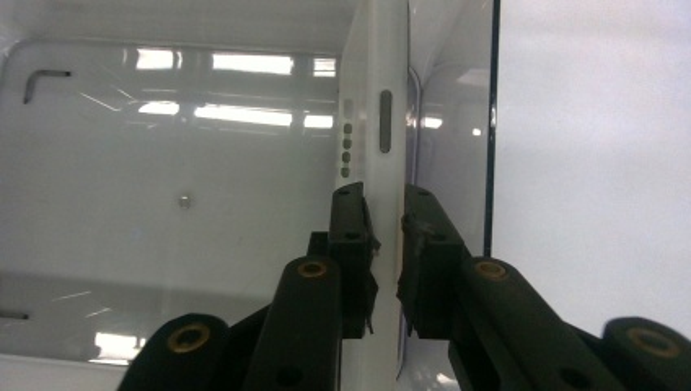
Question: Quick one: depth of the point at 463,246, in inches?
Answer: 3.0 inches.

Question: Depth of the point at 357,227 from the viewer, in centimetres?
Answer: That's 8.2 centimetres.

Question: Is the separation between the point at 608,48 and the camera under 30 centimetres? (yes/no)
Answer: yes

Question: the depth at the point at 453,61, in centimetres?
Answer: I'd say 17.9 centimetres.

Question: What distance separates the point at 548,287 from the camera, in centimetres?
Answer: I'd estimate 16.7 centimetres.

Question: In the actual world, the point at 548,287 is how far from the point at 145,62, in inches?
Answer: Best guess: 9.2 inches.

